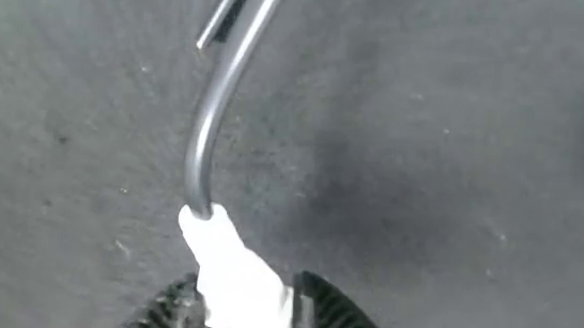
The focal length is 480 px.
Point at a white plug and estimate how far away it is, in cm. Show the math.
Pixel: (248, 301)
Opposite edges: (197, 288), (271, 269)
Size in pixels = √((271 - 197)² + (288 - 269)²) = 76 px
Real size ≈ 1.9 cm
Distance = focal length · real size / size in pixels = 480 · 1.9 / 76 = 12.0 cm
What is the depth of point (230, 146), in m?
0.133
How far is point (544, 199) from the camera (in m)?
0.133
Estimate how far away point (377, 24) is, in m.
0.111
